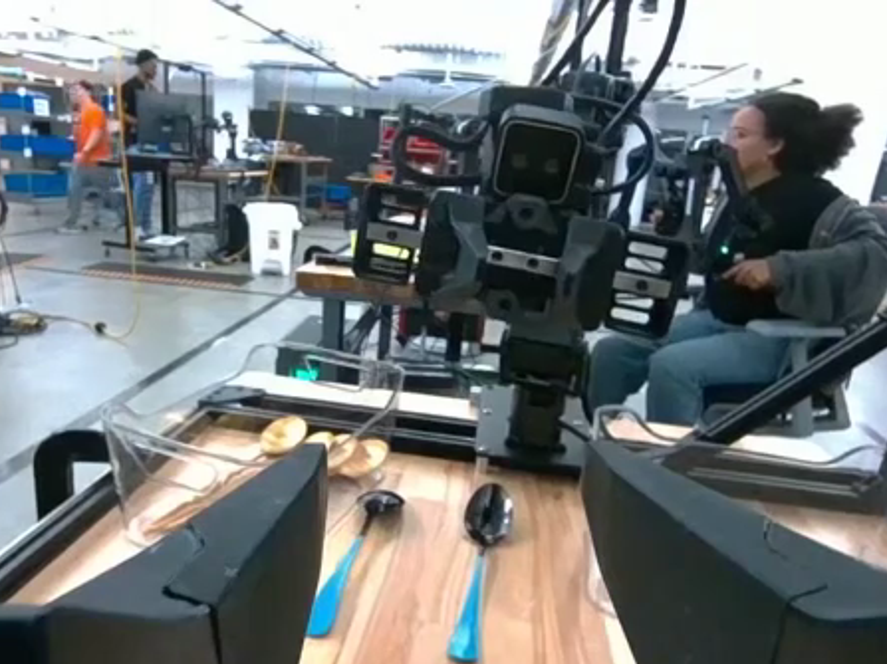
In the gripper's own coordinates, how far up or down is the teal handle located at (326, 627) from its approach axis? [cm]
Down 26.2cm.
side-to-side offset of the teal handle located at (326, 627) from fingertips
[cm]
Left 6.3cm.
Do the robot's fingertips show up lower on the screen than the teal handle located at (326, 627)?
No.
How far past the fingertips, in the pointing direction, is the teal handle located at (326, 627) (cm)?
25.0cm.
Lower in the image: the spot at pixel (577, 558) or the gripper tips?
The spot at pixel (577, 558).
